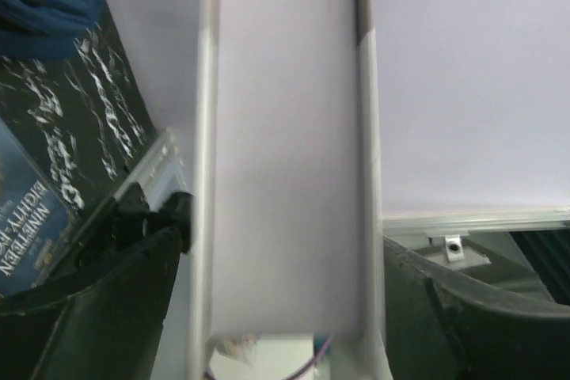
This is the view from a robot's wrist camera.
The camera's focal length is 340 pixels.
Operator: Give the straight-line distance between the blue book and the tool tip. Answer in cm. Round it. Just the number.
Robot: 33
